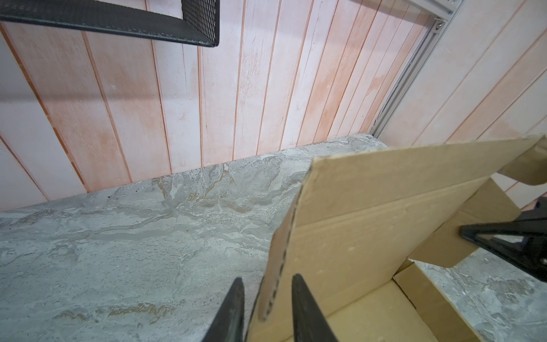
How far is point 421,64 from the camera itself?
2.058 ft

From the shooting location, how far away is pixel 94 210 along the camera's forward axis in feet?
1.027

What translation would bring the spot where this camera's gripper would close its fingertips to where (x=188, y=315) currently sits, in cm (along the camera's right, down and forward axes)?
(-10.0, 11.3, 14.9)

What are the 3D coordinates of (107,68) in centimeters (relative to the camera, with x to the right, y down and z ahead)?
(-22.0, -13.8, 26.3)

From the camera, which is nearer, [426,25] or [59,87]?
[59,87]

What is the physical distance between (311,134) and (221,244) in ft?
1.372

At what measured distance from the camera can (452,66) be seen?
582mm

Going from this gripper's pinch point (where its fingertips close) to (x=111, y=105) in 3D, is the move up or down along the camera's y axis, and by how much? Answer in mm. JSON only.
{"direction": "up", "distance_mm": 150}

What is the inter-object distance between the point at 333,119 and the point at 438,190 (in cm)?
48.5

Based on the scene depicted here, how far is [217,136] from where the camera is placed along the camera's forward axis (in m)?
0.419

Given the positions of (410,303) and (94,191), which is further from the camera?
(94,191)

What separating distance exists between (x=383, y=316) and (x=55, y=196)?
54.6cm

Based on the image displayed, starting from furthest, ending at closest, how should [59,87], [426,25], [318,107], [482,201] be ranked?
[426,25], [318,107], [59,87], [482,201]

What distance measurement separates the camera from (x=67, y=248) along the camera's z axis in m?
0.267

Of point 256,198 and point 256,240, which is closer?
point 256,240

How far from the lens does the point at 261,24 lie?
33.9cm

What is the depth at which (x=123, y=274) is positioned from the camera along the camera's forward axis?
0.259m

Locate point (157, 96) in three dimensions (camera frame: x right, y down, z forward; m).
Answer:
(-0.180, -0.122, 0.315)

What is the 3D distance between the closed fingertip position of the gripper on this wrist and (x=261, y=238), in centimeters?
25.0

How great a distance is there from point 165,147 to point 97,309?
245 millimetres

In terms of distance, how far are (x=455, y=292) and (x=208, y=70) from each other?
1.889 ft

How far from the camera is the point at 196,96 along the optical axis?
34.9 cm

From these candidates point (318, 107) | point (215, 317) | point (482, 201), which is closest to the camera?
point (215, 317)

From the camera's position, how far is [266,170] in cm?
47.2

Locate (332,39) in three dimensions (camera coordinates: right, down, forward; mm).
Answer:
(149, -293, 438)

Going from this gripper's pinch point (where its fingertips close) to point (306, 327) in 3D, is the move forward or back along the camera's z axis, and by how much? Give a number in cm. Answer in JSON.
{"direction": "back", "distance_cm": 3.0}

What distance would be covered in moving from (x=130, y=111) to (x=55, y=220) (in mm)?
190
